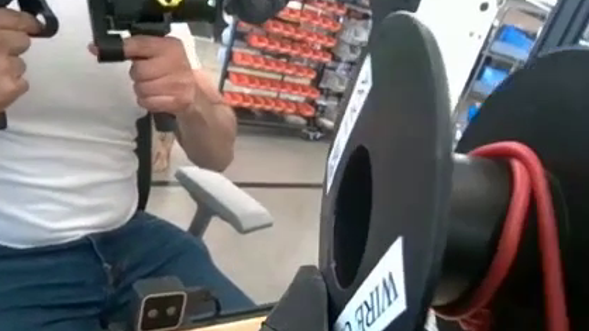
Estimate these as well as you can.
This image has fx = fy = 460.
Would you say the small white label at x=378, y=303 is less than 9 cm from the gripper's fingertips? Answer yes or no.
yes

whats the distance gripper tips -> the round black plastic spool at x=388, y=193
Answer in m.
Close to 0.042 m.

